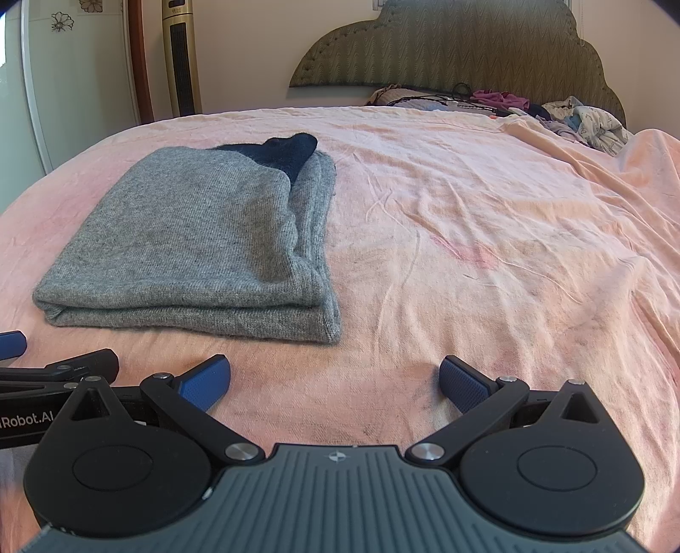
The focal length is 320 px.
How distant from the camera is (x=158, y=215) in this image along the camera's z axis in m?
0.191

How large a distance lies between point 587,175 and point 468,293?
1.343 feet

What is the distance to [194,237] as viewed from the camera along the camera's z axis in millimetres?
184

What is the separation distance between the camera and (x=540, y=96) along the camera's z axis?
1.148m

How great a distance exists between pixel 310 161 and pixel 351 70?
1202 mm

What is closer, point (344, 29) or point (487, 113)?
point (487, 113)

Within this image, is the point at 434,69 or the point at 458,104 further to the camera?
the point at 434,69

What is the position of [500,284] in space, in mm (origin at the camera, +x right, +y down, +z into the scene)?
(102, 0, 178)

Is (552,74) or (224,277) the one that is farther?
(552,74)

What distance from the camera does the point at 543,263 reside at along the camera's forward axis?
0.188 metres

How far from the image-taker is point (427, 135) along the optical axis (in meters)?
0.425

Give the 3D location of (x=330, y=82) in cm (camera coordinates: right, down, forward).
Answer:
(-2.2, -88.1, 117.4)

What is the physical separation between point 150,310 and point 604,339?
25.6 cm

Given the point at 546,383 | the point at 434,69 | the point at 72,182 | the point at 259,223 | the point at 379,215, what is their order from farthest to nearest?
the point at 434,69 > the point at 72,182 > the point at 379,215 > the point at 259,223 > the point at 546,383

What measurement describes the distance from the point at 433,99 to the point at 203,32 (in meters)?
1.045

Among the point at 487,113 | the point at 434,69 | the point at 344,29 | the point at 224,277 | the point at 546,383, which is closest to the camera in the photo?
the point at 546,383

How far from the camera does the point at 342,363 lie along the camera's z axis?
0.475 ft

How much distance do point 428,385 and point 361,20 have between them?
1.459 metres

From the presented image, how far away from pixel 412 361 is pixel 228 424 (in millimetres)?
89

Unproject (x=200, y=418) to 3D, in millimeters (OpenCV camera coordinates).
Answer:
(-32, 32, 65)

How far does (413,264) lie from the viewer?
0.651ft

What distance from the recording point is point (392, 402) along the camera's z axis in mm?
128

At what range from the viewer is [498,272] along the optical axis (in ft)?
0.612
